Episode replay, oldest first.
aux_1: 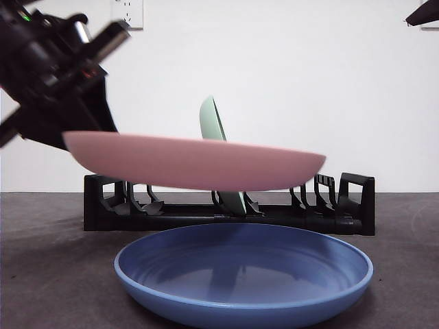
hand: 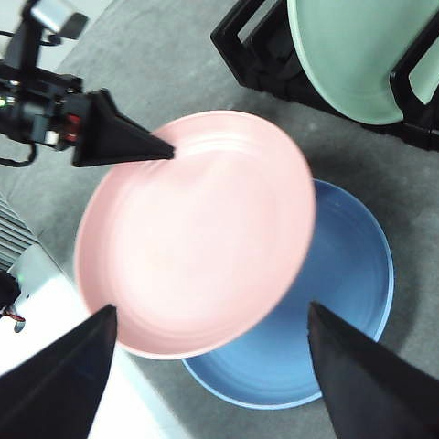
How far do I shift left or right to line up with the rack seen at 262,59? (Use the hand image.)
56 mm right.

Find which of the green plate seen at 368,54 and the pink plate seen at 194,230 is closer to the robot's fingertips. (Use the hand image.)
The pink plate.

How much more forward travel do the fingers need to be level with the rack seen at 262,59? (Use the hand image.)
Approximately 372 mm.

